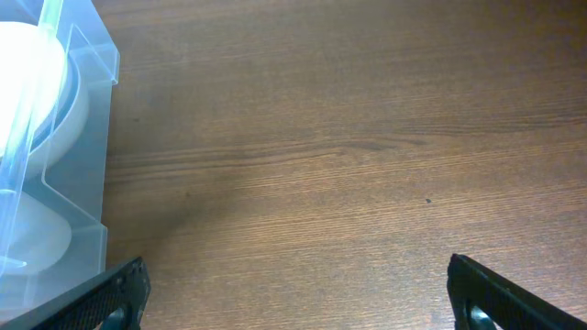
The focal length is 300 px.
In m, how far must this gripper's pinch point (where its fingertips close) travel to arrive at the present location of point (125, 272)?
0.048

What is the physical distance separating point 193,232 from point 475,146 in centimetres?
32.8

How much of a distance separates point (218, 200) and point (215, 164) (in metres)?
0.045

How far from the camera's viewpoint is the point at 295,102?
14.98 inches

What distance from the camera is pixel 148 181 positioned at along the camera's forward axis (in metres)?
0.336

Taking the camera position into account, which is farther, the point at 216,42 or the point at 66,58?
the point at 216,42

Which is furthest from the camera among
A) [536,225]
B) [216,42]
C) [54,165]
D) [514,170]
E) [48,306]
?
[216,42]

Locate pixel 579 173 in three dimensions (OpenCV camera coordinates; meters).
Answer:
(0.312, 0.011, 0.319)

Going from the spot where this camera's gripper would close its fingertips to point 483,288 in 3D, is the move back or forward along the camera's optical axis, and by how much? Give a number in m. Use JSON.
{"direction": "back", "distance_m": 0.018}

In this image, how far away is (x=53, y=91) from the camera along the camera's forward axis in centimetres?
26.5

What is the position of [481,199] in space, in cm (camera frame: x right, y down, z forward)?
(20.0, 3.7, 31.0)

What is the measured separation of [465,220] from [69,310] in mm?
327

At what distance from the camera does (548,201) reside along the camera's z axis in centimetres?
30.6

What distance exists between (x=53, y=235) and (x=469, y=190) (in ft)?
1.324

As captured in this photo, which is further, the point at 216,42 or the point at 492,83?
the point at 216,42

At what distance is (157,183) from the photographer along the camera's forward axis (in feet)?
1.095

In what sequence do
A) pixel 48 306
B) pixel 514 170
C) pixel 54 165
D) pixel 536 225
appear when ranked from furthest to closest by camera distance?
pixel 514 170
pixel 536 225
pixel 54 165
pixel 48 306

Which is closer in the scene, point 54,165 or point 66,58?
point 54,165

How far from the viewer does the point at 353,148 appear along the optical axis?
34.4 centimetres

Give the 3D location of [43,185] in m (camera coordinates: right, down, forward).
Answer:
(-0.199, 0.018, 0.237)

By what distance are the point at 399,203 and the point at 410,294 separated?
89mm

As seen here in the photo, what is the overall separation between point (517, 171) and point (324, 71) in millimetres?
257

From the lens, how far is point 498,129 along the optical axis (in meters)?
0.349

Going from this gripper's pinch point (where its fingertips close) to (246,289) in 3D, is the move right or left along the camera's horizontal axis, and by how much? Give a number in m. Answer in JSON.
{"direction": "left", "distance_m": 0.042}

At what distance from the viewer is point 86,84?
0.332 meters

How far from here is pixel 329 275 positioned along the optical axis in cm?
28.1

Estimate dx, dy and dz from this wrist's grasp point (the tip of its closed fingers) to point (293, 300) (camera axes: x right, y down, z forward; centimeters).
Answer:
(0.3, 9.0, 17.7)
